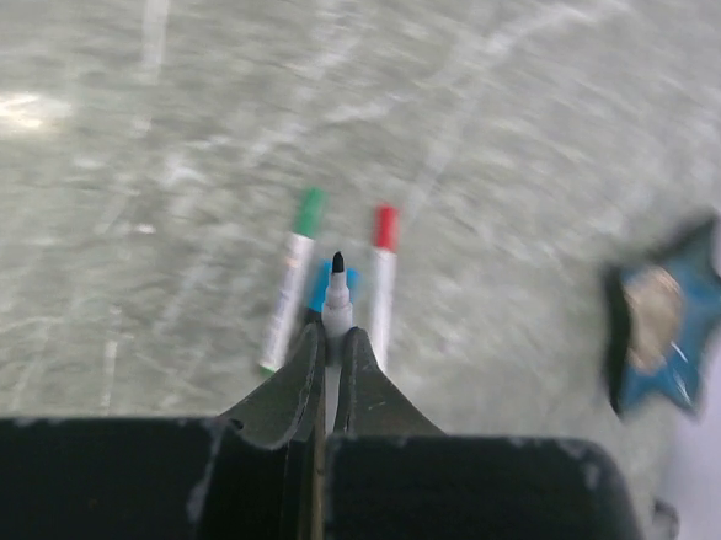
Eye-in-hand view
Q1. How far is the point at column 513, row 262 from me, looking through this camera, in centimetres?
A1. It's about 39.9 centimetres away.

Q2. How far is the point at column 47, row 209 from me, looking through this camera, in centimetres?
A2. It's about 24.3 centimetres away.

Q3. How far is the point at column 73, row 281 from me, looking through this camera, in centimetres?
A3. It's about 25.3 centimetres away.

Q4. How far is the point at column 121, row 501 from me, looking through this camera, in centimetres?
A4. It's about 3.1 centimetres away.

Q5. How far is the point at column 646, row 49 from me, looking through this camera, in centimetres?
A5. It's about 44.1 centimetres away.

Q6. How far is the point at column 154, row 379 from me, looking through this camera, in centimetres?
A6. It's about 27.9 centimetres away.

